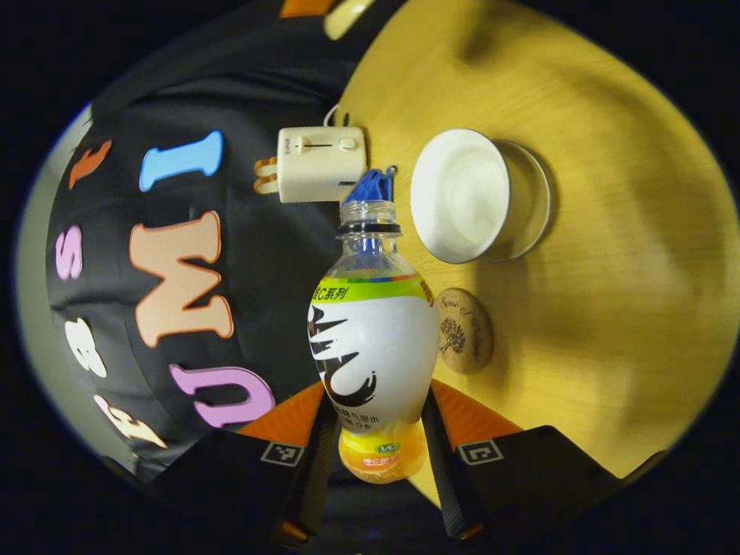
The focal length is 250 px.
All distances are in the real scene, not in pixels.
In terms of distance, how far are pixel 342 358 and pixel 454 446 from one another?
0.182 ft

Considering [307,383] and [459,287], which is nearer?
[459,287]

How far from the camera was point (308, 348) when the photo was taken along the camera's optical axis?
0.584 meters

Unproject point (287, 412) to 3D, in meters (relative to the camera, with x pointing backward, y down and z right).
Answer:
(-0.089, 0.066, -0.037)

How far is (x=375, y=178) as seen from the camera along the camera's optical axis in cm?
29.5

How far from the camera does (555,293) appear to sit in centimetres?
10.6

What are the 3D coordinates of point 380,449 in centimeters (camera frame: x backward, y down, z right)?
(-9.4, 9.6, 0.4)

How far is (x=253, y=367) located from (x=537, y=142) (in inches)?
26.80

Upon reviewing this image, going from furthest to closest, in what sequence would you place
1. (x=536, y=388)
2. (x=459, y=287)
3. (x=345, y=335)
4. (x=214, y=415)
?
(x=214, y=415) → (x=459, y=287) → (x=536, y=388) → (x=345, y=335)

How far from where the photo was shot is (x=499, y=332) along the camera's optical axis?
149 mm

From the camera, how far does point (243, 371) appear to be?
1.728 feet

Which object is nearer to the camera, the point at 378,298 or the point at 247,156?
the point at 378,298

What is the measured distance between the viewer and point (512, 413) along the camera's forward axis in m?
0.134

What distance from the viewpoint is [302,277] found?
22.90 inches

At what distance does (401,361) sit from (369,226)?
0.059 m

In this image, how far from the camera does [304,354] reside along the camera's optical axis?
0.580 m

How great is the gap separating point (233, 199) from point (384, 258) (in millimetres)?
603

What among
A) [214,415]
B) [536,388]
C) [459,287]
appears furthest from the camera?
[214,415]

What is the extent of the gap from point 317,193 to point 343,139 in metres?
0.111

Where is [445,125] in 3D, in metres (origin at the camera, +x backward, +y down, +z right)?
(-0.167, -0.149, 0.063)

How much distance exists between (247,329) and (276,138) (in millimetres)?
594

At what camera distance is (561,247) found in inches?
3.93

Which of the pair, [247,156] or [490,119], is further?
[247,156]
